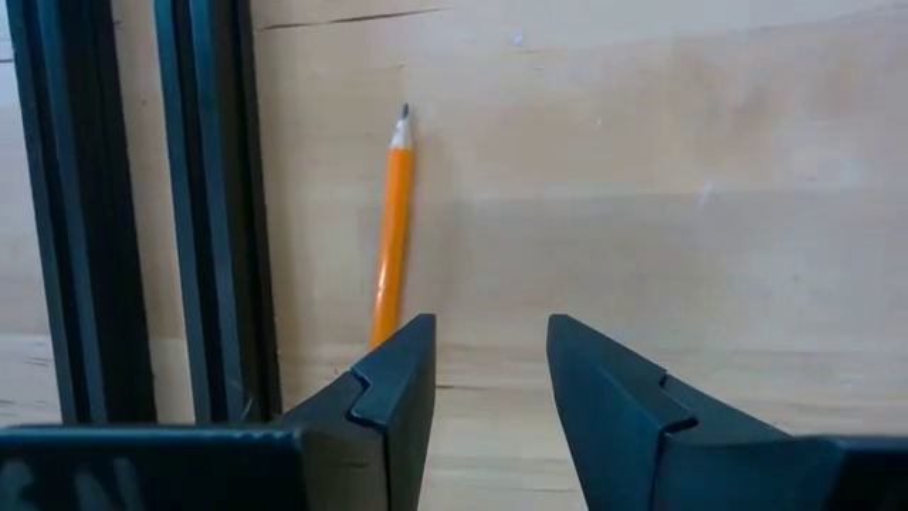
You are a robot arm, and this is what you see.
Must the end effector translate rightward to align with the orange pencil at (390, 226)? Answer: no
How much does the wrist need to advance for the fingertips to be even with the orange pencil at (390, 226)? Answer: about 5.1 centimetres
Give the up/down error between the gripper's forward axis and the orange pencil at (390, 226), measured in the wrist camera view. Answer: up by 1.3 centimetres
